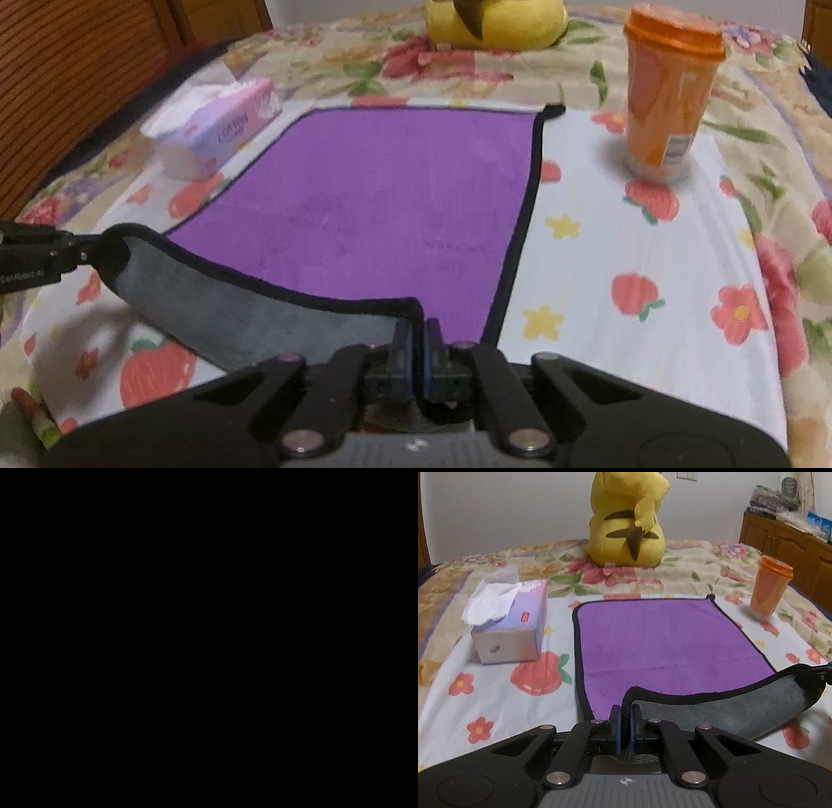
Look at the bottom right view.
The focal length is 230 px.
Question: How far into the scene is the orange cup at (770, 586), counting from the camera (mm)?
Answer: 383

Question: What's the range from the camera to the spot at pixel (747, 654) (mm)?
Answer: 325

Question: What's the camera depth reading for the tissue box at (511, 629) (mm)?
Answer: 254

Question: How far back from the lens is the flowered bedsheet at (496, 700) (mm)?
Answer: 228

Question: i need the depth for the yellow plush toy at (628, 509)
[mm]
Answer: 563

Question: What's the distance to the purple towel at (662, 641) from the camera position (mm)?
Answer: 335

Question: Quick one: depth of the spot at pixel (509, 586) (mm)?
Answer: 321

